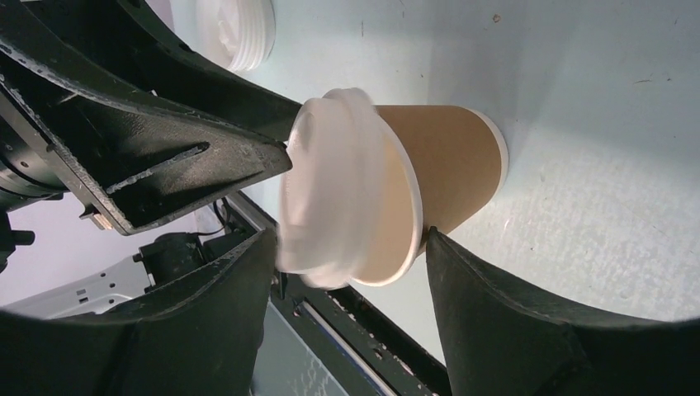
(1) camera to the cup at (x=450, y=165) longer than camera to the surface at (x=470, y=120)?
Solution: No.
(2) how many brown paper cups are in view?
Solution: There is one brown paper cup.
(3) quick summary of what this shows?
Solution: A wrist or gripper camera view of a black robotic gripper at the left by a translucent white plastic lid at the mouth of a brown paper cup lying on its side on a pale surface, with two dark gripper fingers at the bottom edge and more white plastic pieces at the top.
